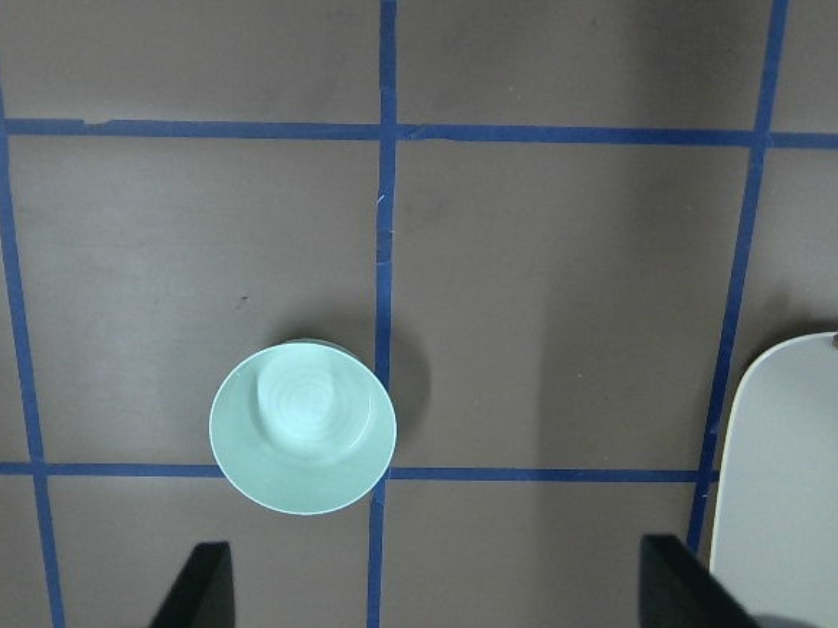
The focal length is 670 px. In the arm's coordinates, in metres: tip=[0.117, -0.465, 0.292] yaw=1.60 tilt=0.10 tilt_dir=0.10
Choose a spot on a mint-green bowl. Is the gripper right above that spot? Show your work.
Mint-green bowl: pixel (300, 416)
Spot straight below the gripper: (397, 308)
Gap right in the picture ≈ -0.068 m
Gap up in the picture ≈ -0.076 m
Picture right, in the arm's axes = (cos(yaw), sin(yaw)) = (cos(1.60), sin(1.60)) = (-0.029, 1.000)
Picture up, in the arm's axes = (-sin(yaw), cos(yaw)) = (-1.000, -0.029)
Move = gap right × picture right + gap up × picture up = -0.068 × (-0.029, 1.000) + (-0.076) × (-1.000, -0.029) = (0.078, -0.066) m
Goal = tip + move = (0.117, -0.465) + (0.078, -0.066) = (0.195, -0.531) m
Length of the move = √(0.078² + (-0.066)²) = 0.102 m
Lined up (within 0.02 m)? 0.102 ≥ 0.02, so no
